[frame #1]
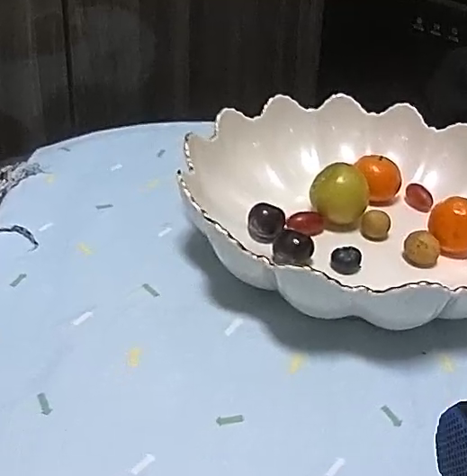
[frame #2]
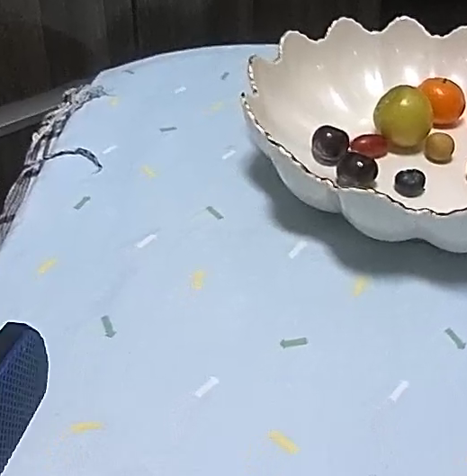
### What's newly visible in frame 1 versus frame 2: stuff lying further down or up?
up

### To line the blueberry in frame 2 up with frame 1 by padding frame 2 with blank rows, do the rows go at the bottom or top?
top

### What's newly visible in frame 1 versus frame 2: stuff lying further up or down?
up

